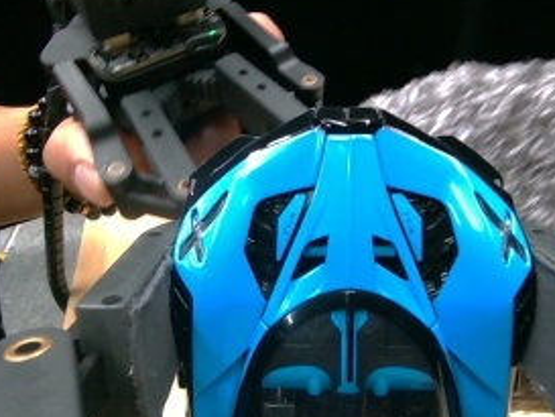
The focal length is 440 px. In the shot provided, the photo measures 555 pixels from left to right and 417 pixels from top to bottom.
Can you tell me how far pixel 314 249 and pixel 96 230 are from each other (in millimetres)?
361

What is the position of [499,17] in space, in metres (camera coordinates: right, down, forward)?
(0.607, -0.523, 1.172)

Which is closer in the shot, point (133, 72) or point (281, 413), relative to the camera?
point (281, 413)

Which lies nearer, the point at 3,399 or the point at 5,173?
the point at 3,399

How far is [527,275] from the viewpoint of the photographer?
0.240 ft

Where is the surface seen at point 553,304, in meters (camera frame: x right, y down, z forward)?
(0.047, 0.016, 0.071)

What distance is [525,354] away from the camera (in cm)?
7.9

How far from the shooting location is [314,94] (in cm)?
15.4

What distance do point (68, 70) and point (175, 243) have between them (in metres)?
0.10

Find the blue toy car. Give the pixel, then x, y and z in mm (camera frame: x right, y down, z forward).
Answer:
(348, 306), at (12, 16, 71)

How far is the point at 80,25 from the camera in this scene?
161 millimetres

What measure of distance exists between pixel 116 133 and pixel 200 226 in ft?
0.25

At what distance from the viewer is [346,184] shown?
72 millimetres

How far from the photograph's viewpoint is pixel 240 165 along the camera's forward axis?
76 mm

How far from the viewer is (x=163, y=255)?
8.1cm

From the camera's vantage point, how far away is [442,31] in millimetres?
1136

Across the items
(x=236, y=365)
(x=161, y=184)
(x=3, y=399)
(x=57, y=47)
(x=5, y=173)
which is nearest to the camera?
(x=3, y=399)

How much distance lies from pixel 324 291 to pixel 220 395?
25mm
